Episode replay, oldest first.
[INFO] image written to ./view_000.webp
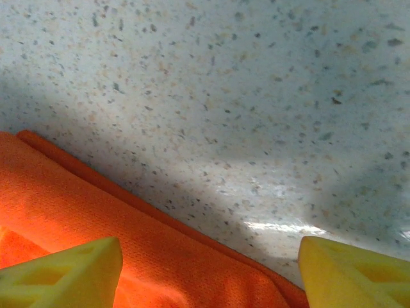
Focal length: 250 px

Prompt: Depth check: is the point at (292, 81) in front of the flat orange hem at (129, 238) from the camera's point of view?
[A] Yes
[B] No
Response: A

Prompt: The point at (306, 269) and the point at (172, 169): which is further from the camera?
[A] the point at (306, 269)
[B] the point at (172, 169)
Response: B

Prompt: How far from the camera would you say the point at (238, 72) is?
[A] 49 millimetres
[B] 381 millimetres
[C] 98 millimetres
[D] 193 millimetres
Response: C

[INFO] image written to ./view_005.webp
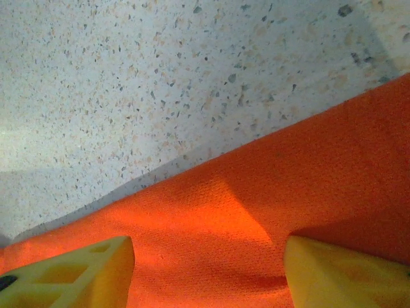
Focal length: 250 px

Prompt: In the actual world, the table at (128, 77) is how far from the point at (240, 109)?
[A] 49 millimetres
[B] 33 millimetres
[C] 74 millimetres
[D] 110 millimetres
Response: C

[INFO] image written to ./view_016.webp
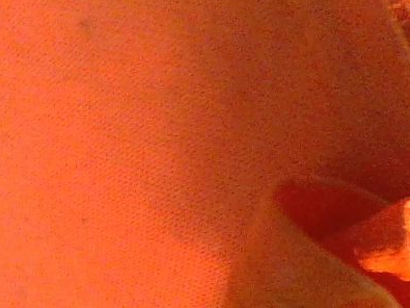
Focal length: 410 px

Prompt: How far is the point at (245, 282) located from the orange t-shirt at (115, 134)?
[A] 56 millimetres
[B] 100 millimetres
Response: A

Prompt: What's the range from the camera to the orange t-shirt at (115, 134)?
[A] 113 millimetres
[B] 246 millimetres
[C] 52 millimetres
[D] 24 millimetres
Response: A

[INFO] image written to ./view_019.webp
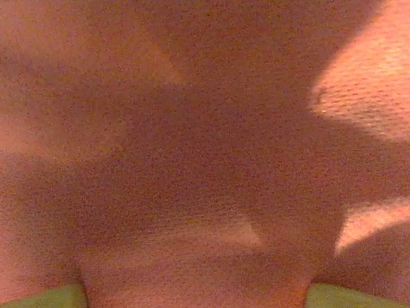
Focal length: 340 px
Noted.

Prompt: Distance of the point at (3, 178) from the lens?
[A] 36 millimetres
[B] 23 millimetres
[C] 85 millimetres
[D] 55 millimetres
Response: C

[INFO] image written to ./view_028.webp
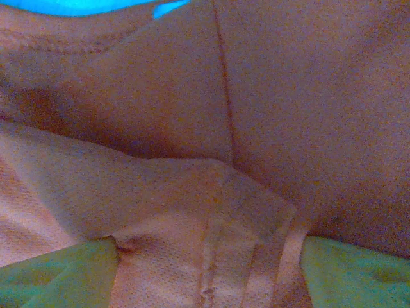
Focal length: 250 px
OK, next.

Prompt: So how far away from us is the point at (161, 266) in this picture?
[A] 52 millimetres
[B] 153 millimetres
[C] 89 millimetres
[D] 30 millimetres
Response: C

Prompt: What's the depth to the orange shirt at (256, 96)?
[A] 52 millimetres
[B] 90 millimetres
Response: B

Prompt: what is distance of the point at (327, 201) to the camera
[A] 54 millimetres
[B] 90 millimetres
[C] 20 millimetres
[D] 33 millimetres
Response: B

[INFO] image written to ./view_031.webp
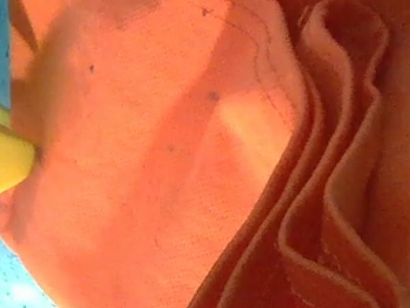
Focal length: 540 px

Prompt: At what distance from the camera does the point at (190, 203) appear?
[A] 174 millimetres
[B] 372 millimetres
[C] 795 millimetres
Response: A

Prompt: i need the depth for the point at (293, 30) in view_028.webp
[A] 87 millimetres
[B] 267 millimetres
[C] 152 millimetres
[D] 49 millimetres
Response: A

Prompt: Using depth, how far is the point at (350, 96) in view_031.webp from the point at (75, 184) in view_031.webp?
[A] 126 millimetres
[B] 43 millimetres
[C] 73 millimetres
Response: A

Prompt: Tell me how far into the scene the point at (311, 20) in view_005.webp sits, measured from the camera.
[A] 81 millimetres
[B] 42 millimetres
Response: A

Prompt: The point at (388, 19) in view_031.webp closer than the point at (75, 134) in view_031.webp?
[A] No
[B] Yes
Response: B

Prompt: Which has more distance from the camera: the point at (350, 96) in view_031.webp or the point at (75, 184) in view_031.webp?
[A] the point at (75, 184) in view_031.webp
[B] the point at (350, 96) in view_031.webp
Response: A

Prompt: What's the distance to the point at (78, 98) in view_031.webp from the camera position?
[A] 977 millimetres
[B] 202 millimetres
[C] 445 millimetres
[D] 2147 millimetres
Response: B

